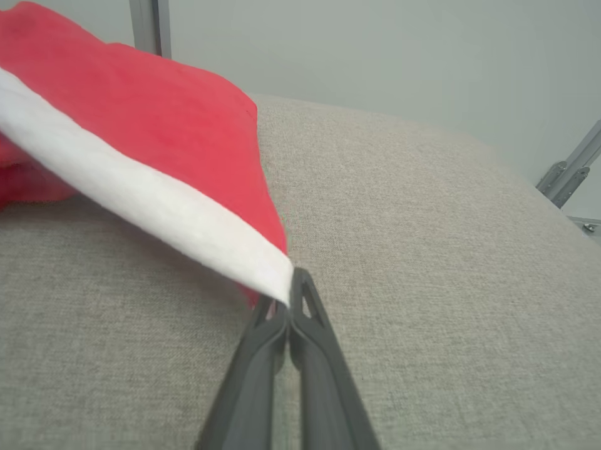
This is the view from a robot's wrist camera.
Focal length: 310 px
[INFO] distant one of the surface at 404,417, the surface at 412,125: the surface at 412,125
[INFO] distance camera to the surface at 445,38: 614 millimeters
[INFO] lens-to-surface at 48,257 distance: 117 millimeters
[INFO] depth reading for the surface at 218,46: 590 millimeters
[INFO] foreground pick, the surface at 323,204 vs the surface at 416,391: the surface at 416,391
